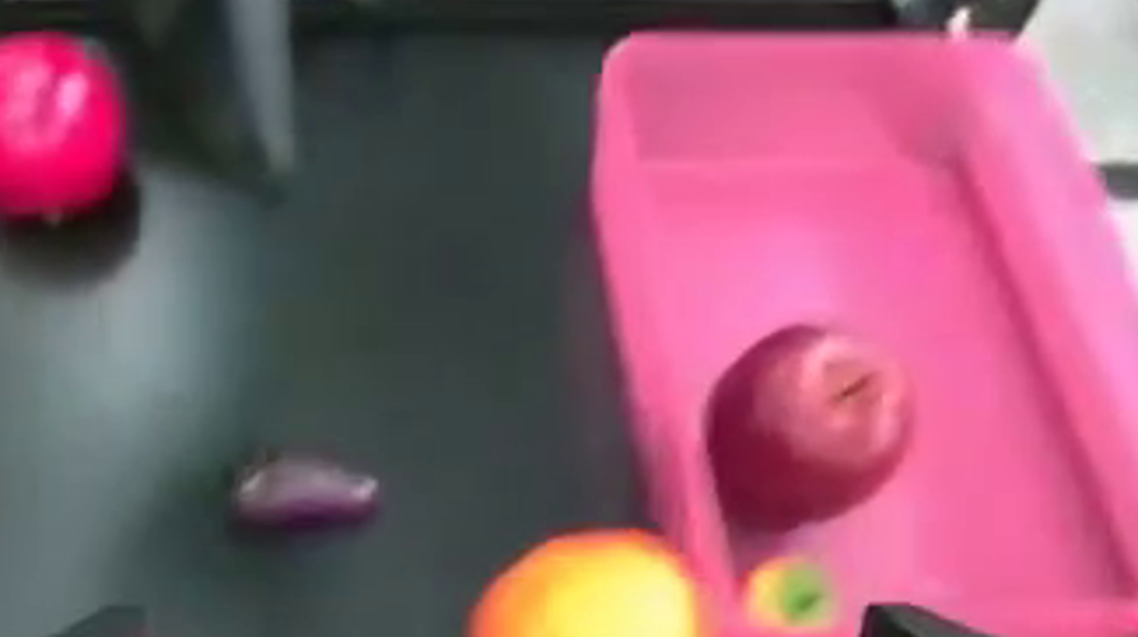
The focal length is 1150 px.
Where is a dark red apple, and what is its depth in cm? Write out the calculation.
Location: (810, 407)
Endpoints: (709, 425), (912, 425)
Size in the image = 912 − 709 = 203 px
Physical size ≈ 6.5 cm
Depth = focal length × physical size ÷ size in the image = 1150 × 6.5 ÷ 203 = 36.8 cm
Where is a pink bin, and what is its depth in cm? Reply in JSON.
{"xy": [849, 183], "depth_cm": 51.7}
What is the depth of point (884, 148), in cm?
51.9
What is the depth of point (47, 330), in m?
0.450
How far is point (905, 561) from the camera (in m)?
0.429
